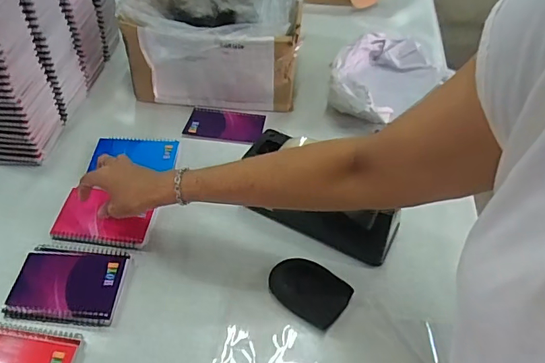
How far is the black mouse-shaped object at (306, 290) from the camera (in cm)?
51.2
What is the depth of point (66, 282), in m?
0.537
